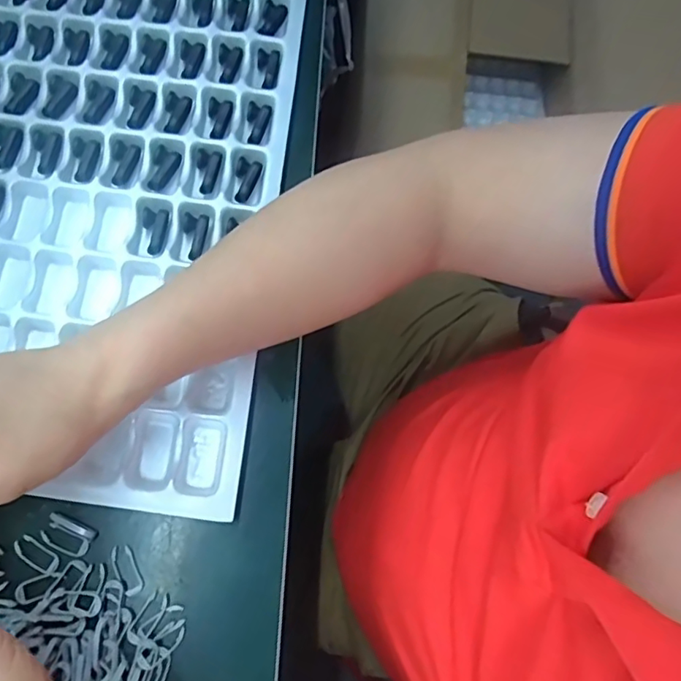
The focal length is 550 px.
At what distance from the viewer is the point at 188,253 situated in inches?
14.83

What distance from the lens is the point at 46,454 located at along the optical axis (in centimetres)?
24.5

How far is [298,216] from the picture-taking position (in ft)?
1.017

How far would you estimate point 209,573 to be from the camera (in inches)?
13.18

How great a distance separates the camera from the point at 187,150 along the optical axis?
39.4 centimetres

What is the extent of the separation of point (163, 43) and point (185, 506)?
354mm

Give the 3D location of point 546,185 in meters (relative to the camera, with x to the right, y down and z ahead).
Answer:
(0.102, -0.080, 0.300)

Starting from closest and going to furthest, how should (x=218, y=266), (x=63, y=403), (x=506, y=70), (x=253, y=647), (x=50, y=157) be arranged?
(x=63, y=403) < (x=218, y=266) < (x=253, y=647) < (x=50, y=157) < (x=506, y=70)

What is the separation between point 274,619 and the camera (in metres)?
0.332

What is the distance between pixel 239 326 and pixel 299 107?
0.206m

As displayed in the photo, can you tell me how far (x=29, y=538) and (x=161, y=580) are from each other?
0.087 meters

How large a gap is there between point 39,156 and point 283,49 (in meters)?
0.206

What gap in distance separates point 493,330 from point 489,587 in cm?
31.1

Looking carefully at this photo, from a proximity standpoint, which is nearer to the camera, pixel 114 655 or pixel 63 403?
pixel 63 403

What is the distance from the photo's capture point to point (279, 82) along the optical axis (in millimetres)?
419

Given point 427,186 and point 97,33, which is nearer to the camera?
point 427,186

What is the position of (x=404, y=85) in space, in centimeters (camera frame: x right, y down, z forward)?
(10.7, -46.8, 102.6)

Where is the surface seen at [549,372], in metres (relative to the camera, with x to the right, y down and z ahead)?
(0.107, 0.017, 0.309)

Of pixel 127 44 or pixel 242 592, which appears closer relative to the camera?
pixel 242 592

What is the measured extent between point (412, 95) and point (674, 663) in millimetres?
1013

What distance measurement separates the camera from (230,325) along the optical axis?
0.302 meters

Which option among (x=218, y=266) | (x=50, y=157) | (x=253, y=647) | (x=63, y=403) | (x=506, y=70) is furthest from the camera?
(x=506, y=70)

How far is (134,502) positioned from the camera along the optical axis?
0.317 m
